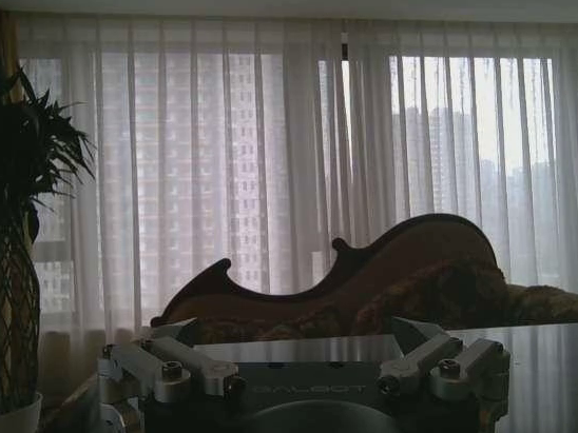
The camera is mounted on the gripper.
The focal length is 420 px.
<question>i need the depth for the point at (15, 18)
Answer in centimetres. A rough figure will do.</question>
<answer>230 cm.</answer>
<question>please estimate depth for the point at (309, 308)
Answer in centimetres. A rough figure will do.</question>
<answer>The camera is 186 cm from the point at (309, 308).</answer>
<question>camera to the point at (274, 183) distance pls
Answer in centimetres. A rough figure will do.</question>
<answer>Roughly 256 cm from the viewpoint.</answer>
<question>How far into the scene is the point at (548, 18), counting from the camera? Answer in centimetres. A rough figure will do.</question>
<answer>It's roughly 262 cm from the lens.</answer>
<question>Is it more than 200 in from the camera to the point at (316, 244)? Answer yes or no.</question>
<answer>no</answer>
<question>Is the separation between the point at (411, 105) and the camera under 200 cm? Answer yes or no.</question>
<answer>no</answer>
